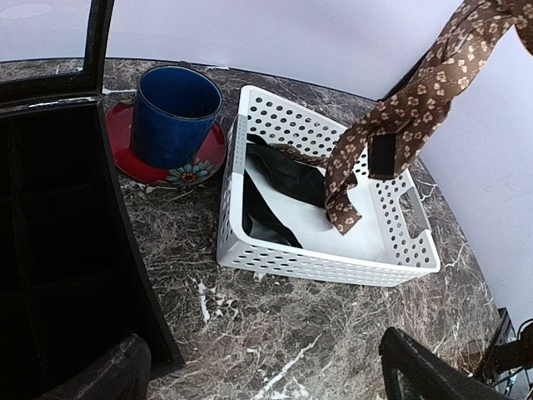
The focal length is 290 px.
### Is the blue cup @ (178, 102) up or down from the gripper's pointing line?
up

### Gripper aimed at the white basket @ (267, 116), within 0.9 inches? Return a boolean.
false

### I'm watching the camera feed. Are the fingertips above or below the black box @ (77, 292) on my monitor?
below

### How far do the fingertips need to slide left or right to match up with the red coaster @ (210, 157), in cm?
6.4 centimeters left

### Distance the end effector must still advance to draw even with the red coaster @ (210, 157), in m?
0.272 meters

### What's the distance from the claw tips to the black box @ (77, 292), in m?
0.149 meters

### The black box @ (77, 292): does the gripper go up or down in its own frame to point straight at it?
down

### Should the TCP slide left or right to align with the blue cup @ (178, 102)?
left

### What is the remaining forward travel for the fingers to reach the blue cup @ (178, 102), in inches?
10.5 inches

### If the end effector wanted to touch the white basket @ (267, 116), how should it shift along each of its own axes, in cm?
0.7 centimeters right / 4.1 centimeters up / 31.7 centimeters forward

